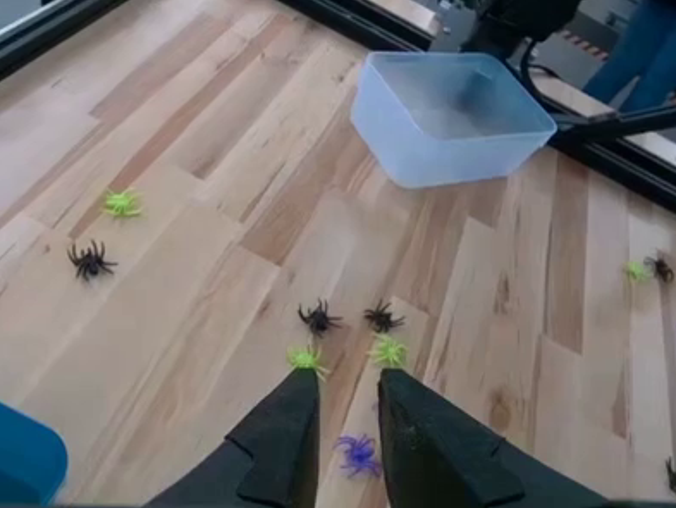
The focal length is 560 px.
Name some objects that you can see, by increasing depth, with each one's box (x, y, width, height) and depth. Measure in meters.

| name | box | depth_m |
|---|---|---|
| purple toy spider | [335, 434, 45, 43] | 0.366 |
| black toy spider | [67, 241, 50, 40] | 0.384 |
| black toy spider | [298, 300, 43, 38] | 0.417 |
| green toy spider | [370, 334, 38, 35] | 0.420 |
| green toy spider | [105, 188, 36, 29] | 0.423 |
| black toy spider | [365, 300, 39, 34] | 0.438 |
| green toy spider | [624, 260, 28, 22] | 0.588 |
| clear plastic container | [351, 52, 205, 136] | 0.619 |

